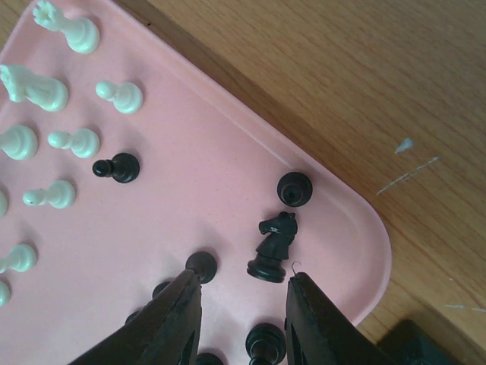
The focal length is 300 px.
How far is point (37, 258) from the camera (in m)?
0.171
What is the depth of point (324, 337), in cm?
6.1
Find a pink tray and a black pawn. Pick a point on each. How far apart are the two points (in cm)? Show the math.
Pink tray: pixel (215, 161), depth ≈ 14.5 cm
Black pawn: pixel (122, 167), depth ≈ 14.8 cm
Difference in the image plane ≈ 4.6 cm
Depth difference = 14.8 - 14.5 = 0.3 cm
Straight-line distance = √(difference in the image plane² + depth difference²) = √(4.6² + 0.3²) = 4.6 cm
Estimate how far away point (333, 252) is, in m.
0.135
